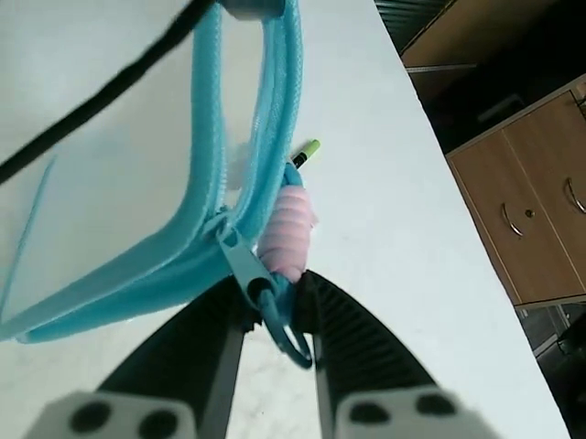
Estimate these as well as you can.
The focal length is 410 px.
distance from the surface at 470,362 to the surface at 171,84 is roughly 41.3 cm
distance from the surface at 440,272 to the surface at 336,66 is roughly 27.9 cm
distance from the surface at 70,125 to the surface at 484,140 is roughly 99.2 cm
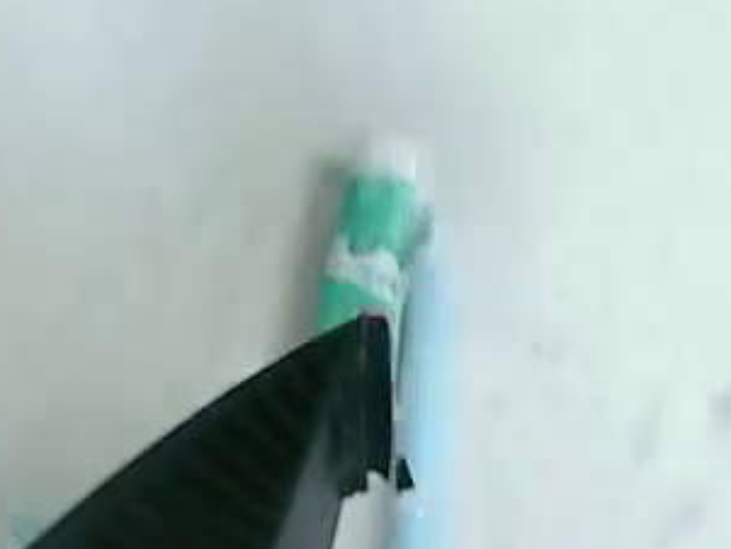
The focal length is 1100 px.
distance from the surface at 280,37 to the surface at 729,44 is roughly 13.4 cm
distance from the surface at 202,154 to the surface at 251,166 is roughly 1.6 cm
distance from the surface at 717,44 to the surface at 457,431 is roughly 13.4 cm
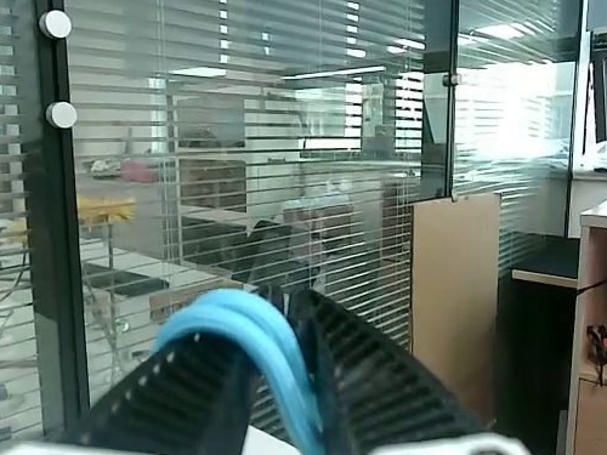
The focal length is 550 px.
distance from the surface at 164,50 to the surface at 398,100 is roughly 53.7 cm
distance from the surface at 171,189 to the surface at 322,123 is roughly 31.9 cm
distance from the surface at 41,189 to the surface at 605,160 is roughly 178.9 cm
